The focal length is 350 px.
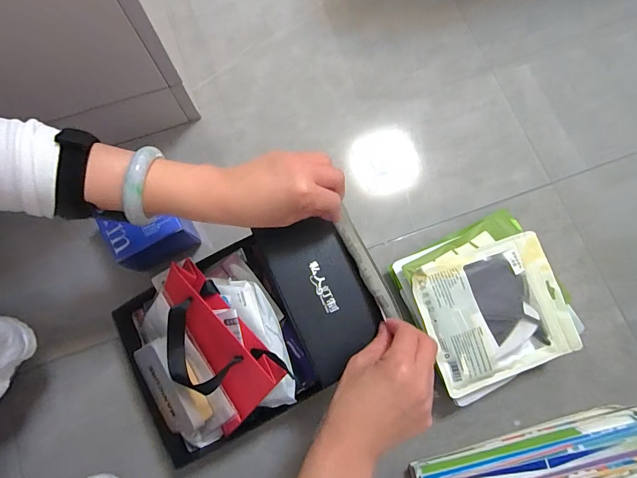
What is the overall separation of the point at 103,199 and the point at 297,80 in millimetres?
385

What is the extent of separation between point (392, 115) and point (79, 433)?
2.053 feet

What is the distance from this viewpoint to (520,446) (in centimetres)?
42.8

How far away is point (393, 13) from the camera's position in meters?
0.606

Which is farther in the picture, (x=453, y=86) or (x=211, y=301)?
(x=453, y=86)

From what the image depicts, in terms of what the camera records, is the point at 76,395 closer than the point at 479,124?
Yes

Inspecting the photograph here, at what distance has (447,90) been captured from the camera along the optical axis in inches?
22.53

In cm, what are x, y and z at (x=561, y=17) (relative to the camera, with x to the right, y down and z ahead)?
(41.3, -37.7, 59.3)

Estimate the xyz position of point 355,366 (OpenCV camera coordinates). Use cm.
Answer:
(3.2, 11.3, 30.7)

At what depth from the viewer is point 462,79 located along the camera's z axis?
57.9cm

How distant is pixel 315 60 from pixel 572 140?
0.436 metres

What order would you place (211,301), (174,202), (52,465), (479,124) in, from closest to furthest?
(174,202), (211,301), (52,465), (479,124)

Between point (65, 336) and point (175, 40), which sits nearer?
point (65, 336)

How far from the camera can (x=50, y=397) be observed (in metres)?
0.457

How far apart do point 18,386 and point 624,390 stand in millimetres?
813

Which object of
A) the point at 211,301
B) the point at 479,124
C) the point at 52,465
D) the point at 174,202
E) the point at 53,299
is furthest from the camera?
the point at 479,124

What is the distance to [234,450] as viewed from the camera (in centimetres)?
44.0

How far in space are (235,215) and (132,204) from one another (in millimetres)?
84

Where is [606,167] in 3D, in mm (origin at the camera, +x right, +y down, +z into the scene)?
(455, -114, 552)

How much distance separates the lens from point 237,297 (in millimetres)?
369

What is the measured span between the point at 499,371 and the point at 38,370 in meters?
0.584

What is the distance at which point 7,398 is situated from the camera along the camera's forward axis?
449 mm

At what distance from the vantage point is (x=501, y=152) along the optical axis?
54.6cm
